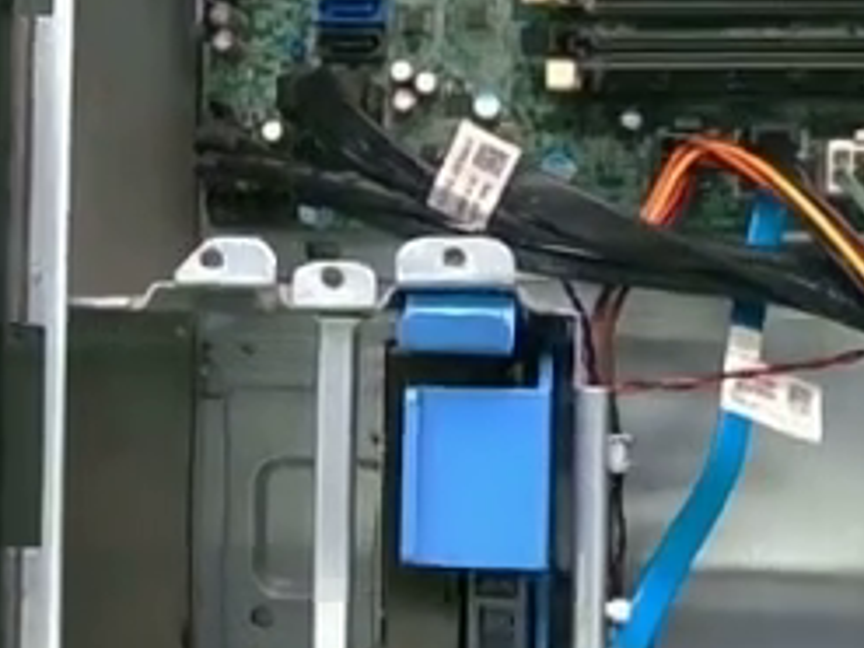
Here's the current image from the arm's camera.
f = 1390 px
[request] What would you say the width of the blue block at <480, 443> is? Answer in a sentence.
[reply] The blue block at <480, 443> is roughly 2.2 cm across.
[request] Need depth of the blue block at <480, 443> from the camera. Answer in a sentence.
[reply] From the viewpoint of this photo, the blue block at <480, 443> is 20.2 cm away.
